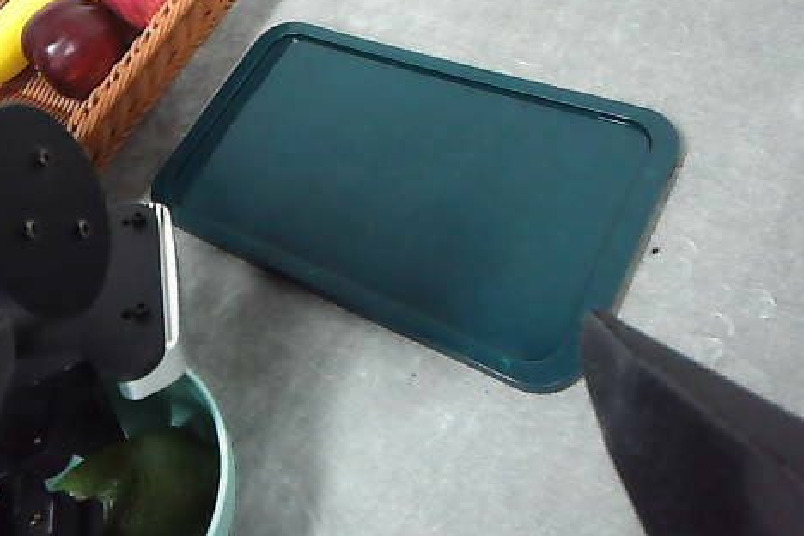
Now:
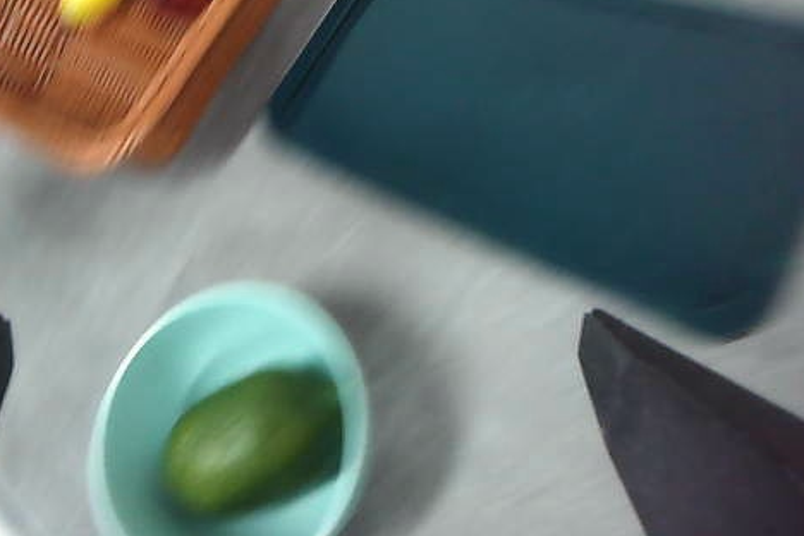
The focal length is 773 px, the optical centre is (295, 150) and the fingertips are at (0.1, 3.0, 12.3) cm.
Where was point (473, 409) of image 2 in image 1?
[331, 466]
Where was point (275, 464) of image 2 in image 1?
out of view
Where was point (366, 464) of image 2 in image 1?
[233, 521]
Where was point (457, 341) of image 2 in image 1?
[319, 401]
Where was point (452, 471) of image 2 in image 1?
[313, 524]
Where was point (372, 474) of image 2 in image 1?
[238, 530]
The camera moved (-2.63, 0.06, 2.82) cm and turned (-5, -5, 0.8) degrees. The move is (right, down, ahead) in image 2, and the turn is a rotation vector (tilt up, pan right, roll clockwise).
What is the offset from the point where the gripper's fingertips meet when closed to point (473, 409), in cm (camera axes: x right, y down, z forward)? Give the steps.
Same point in image 1: (331, 466)
Lens distortion: small
Without the rotation = (331, 466) rotated by (5, 5, -0.8) degrees = (401, 391)
Shift in x = 401 - 473 = -72 px
Pixels from centre = 401 - 295 = 106 px
Depth = (focal length * move right - pixels from centre * move ahead) / shift = (773 * (-2.63) - 106 * 2.82) / (-72) = (-2032.99 - 298.92) / (-72) = -2331.91 / (-72) = 32.4 cm
Right of the camera = (x - centre x) * depth / focal length = (473 - 295) * 32.4 / 773 = 7.5 cm
Down from the camera = (y - centre y) * depth / focal length = (409 - 150) * 32.4 / 773 = 10.9 cm
Offset = (right, down, depth) - fingertips = (7.5, 10.9, 32.4) - (0.1, 3.0, 12.3) = (7.4, 7.9, 20.1) cm
Between the fingers? no
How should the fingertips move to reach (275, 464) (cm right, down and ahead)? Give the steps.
Same point in image 1: out of view, so can't triangulate
Depth ≈ 30.8 cm
Right of the camera = (x - centre x) * depth / focal length = (275 - 295) * 30.8 / 773 = -0.8 cm
Down from the camera = (y - centre y) * depth / focal length = (464 - 150) * 30.8 / 773 = 12.5 cm
Offset = (right, down, depth) - fingertips = (-0.8, 12.5, 30.8) - (0.1, 3.0, 12.3) = (-0.9, 9.5, 18.5) cm
Between the fingers? no
